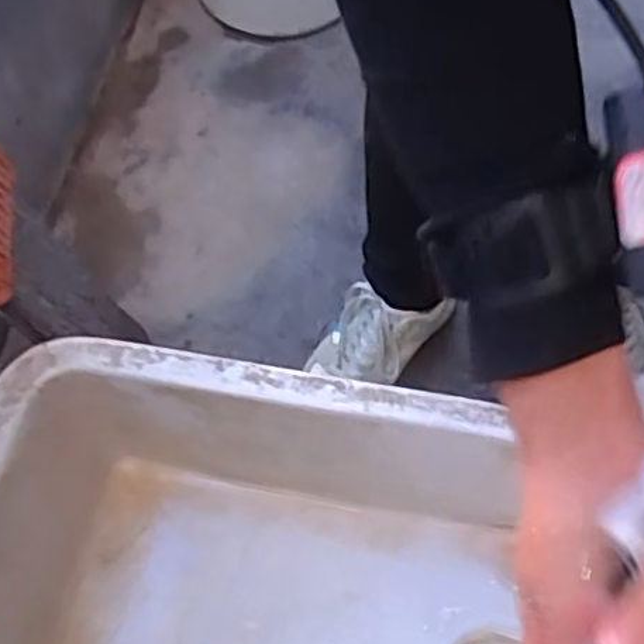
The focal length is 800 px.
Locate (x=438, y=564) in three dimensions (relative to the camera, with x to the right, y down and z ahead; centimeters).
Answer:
(11.3, 23.4, 74.3)

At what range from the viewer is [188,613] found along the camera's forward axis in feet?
2.416

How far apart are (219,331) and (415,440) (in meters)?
0.362

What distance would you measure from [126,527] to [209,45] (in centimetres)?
71.1

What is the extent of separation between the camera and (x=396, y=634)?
710 millimetres

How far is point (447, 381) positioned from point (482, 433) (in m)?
0.238

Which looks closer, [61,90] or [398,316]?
[398,316]

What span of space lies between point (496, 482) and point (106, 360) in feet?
1.121

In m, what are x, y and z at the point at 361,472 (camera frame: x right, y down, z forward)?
(0.037, 0.141, 0.731)

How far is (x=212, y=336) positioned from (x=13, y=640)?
40.1cm

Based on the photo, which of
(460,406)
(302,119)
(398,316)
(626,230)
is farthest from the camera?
(302,119)

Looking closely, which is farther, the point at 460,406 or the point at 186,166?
the point at 186,166

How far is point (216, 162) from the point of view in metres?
1.084

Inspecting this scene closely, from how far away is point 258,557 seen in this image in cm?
76.6

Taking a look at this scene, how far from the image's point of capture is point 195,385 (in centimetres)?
67.5

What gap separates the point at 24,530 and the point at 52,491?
43 mm

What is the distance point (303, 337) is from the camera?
94.6 cm

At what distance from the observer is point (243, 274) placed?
0.979m

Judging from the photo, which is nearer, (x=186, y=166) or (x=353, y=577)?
(x=353, y=577)

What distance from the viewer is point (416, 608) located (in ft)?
2.370

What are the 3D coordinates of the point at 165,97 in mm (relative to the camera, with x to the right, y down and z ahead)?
(-203, -293, 1162)

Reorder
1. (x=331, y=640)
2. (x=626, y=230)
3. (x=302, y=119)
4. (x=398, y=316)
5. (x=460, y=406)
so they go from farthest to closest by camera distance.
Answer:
1. (x=302, y=119)
2. (x=398, y=316)
3. (x=331, y=640)
4. (x=460, y=406)
5. (x=626, y=230)

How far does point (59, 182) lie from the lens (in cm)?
106.1
